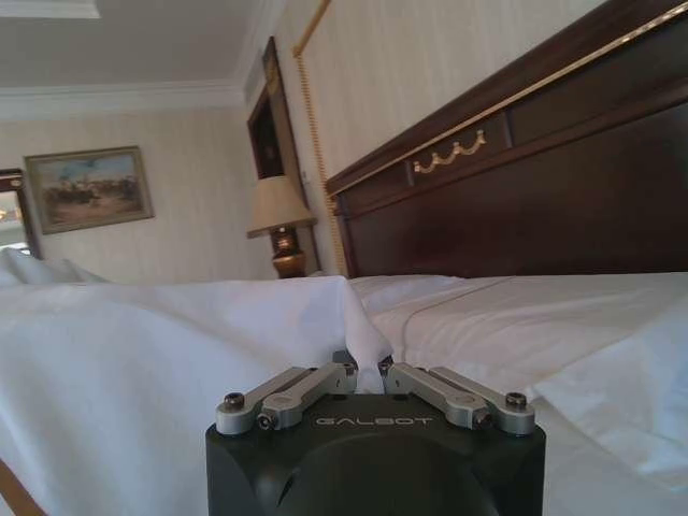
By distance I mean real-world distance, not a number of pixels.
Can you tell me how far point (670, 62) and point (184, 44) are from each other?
3106mm

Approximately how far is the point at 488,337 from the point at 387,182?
1092 mm

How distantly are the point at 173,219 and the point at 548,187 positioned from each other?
3173 millimetres

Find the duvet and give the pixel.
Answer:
[161, 356]

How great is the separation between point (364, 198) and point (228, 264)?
2.126 metres

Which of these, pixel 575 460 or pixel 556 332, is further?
pixel 556 332

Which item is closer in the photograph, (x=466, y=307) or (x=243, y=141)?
(x=466, y=307)

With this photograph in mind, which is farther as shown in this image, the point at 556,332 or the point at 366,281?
the point at 366,281

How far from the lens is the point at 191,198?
3.602m

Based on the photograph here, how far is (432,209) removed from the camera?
1445mm

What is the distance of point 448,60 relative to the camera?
1.279m

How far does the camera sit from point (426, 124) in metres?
1.346

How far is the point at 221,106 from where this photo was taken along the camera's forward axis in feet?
12.231

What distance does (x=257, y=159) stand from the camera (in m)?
3.695

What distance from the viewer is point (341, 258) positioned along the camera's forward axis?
2330mm

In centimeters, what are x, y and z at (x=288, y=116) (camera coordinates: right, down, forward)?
(-32.7, -93.8, 272.2)

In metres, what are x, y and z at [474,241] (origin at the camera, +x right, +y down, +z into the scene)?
(0.414, -0.061, 1.286)

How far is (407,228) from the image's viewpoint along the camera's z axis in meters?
1.619
